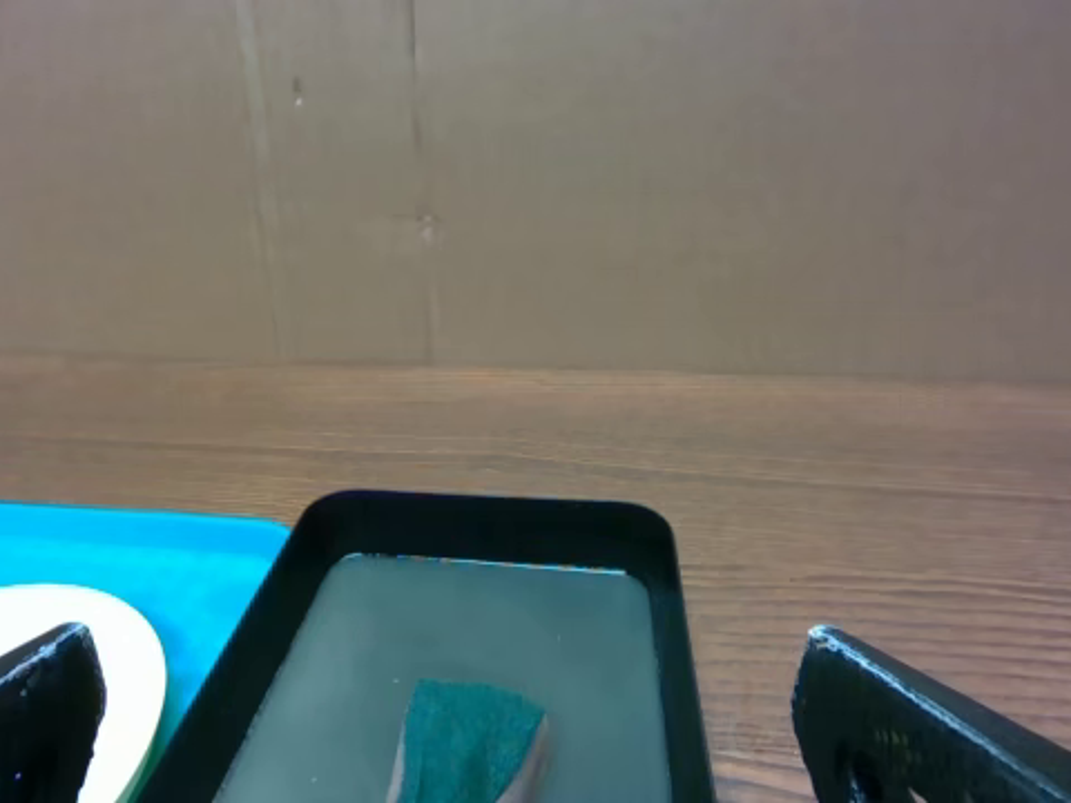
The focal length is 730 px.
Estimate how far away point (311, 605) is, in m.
0.37
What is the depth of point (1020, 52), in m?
0.48
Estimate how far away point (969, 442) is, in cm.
48.0
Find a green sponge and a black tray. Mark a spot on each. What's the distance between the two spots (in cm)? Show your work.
Green sponge: pixel (474, 732), depth: about 26.4 cm
Black tray: pixel (364, 523), depth: about 39.3 cm
Gap in the image plane: about 7.7 cm
Depth gap = 39.3 - 26.4 = 12.9 cm
Distance = sqrt(gap in the image plane^2 + depth gap^2) = sqrt(7.7^2 + 12.9^2) = 15.0 cm
